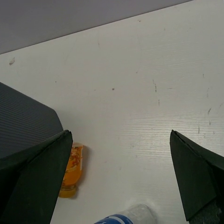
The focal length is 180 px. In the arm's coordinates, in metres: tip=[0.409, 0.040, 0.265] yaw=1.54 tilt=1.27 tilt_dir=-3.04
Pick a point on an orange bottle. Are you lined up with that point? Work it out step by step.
Orange bottle: at (71, 170)
Going straight down, the gripper lands at: (173, 163)
Offset right in the image ≈ -0.210 m
Offset up in the image ≈ -0.015 m
Image right, in the arm's axes = (cos(yaw), sin(yaw)) = (cos(1.54), sin(1.54)) = (0.031, 1.000)
Image up, in the arm's axes = (-sin(yaw), cos(yaw)) = (-1.000, 0.031)
Move = offset right × image right + offset up × image up = -0.210 × (0.031, 1.000) + (-0.015) × (-1.000, 0.031) = (0.008, -0.210) m
Target = tip + move = (0.409, 0.040) + (0.008, -0.210) = (0.417, -0.170) m
Length of the move = √(0.008² + (-0.210)²) = 0.210 m
Lined up (within 0.02 m)? 0.210 ≥ 0.02, so no
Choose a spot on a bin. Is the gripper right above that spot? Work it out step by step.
Bin: at (11, 121)
Going straight down, the gripper lands at: (173, 163)
Offset right in the image ≈ -0.265 m
Offset up in the image ≈ 0.067 m
Image right, in the arm's axes = (cos(yaw), sin(yaw)) = (cos(1.54), sin(1.54)) = (0.031, 1.000)
Image up, in the arm's axes = (-sin(yaw), cos(yaw)) = (-1.000, 0.031)
Move = offset right × image right + offset up × image up = -0.265 × (0.031, 1.000) + 0.067 × (-1.000, 0.031) = (-0.075, -0.263) m
Target = tip + move = (0.409, 0.040) + (-0.075, -0.263) = (0.334, -0.223) m
Length of the move = √((-0.075)² + (-0.263)²) = 0.273 m
Lined up (within 0.02 m)? 0.273 ≥ 0.02, so no
